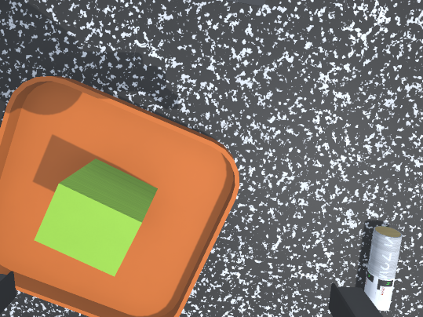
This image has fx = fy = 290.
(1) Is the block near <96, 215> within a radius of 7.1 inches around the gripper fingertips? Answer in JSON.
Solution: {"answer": true}
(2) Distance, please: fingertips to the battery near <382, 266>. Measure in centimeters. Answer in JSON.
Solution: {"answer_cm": 22.9}
